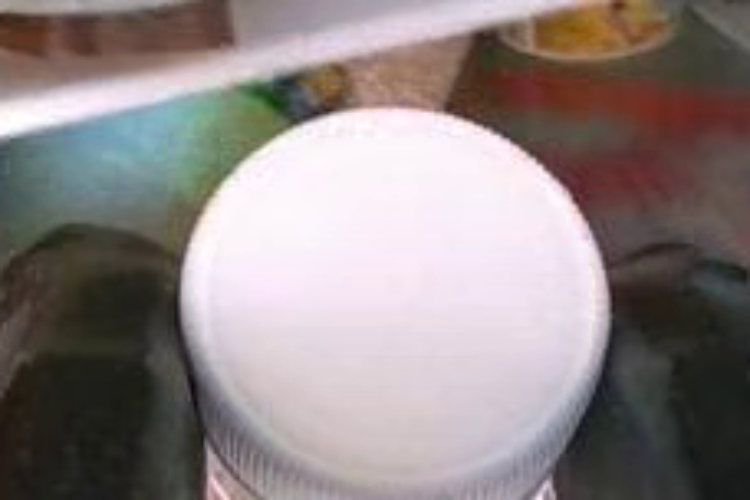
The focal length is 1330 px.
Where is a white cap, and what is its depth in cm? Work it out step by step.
Position in the image: (393, 277)
Endpoints: (185, 337), (606, 337)
Span in the image = 606 - 185 = 421 px
True span: about 2.7 cm
Distance from the camera = focal length * true span / span in the image = 1330 * 2.7 / 421 = 8.5 cm
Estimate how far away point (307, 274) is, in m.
0.09
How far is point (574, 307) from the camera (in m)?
0.09
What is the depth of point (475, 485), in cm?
8.4
